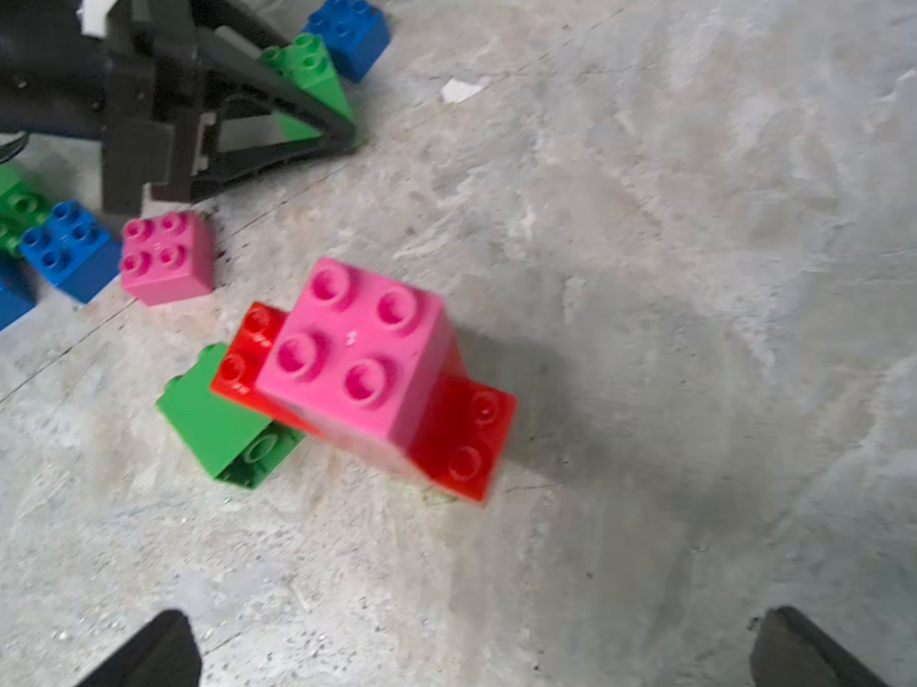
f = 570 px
If this photo were mirrored horizontally, on which side of the gripper would the green brick at <241, 443> appear, left or right?

right

To push the green brick at <241, 443> away from the gripper, which side of it should your hand go on, left or right, as seen from the camera?

right

Reading the photo left to right like a line of English text, do you come to the pink square plastic brick at <168, 256> after or before the photo's centre?

before

